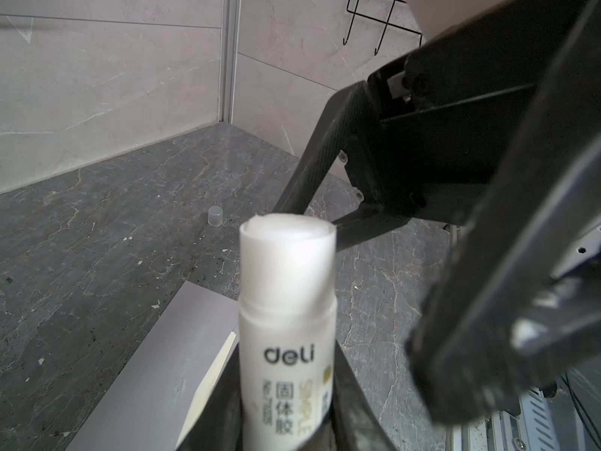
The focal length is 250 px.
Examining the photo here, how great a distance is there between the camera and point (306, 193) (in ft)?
0.32

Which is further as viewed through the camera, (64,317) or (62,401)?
(64,317)

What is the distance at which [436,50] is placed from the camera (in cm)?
8.1

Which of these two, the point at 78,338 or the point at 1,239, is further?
the point at 1,239

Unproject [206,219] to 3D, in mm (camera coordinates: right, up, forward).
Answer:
(-176, 12, 456)

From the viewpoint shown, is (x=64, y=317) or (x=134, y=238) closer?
(x=64, y=317)

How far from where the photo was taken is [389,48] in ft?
1.81

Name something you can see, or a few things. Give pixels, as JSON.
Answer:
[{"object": "uncapped glue stick", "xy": [287, 312]}]

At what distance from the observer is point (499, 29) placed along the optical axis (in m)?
0.07

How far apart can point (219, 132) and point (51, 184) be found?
1.320 feet

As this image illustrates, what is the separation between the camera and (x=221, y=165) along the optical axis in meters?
0.59

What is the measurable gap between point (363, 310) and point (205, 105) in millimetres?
677

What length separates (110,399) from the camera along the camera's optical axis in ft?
0.81

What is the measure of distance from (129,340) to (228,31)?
2.391 ft

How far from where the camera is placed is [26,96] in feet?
1.23

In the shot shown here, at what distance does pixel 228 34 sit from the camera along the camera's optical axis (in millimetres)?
666

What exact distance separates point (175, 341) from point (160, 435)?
0.08 m

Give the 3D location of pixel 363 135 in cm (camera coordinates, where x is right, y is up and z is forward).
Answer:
(2.6, 3.6, 10.8)
